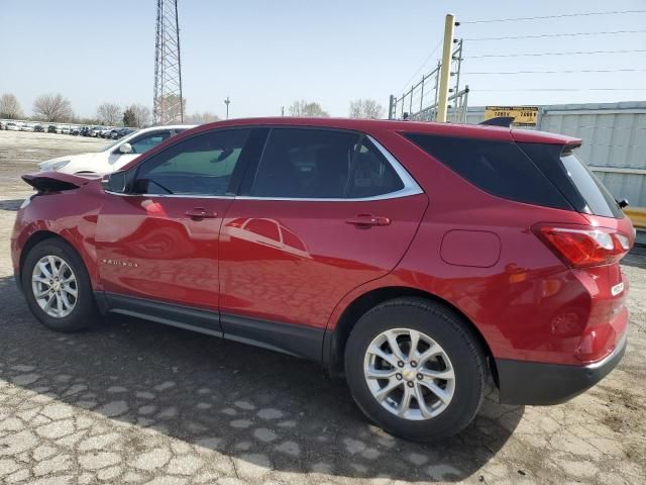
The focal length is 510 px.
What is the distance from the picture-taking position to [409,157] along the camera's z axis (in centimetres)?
280

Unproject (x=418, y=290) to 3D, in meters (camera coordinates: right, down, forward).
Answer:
(0.50, 0.25, 2.67)

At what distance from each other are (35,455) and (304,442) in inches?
52.6

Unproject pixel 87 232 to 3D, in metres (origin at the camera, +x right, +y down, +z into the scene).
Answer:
(-1.78, -0.07, 3.85)

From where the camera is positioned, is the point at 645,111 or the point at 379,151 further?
the point at 645,111

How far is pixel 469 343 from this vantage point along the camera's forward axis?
255 centimetres

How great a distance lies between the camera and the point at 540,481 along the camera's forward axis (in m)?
2.50

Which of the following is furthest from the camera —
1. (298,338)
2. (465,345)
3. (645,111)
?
(645,111)

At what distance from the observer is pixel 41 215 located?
405 cm

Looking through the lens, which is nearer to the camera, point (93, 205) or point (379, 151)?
point (379, 151)

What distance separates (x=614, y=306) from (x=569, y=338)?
35 cm

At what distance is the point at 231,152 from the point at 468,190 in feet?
5.33

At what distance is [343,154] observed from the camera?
3.01 metres

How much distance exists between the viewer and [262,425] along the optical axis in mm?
2885

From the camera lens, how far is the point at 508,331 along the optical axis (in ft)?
8.11

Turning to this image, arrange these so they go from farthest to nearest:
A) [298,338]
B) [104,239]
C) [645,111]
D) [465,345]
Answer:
[645,111], [104,239], [298,338], [465,345]

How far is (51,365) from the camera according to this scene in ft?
11.6

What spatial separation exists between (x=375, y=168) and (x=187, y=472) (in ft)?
6.04

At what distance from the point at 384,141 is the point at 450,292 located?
94 cm

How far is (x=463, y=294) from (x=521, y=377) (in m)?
0.49

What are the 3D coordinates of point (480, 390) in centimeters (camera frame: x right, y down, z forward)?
(79, 74, 256)

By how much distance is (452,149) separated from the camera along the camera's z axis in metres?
2.74

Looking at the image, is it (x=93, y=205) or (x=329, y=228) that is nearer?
(x=329, y=228)
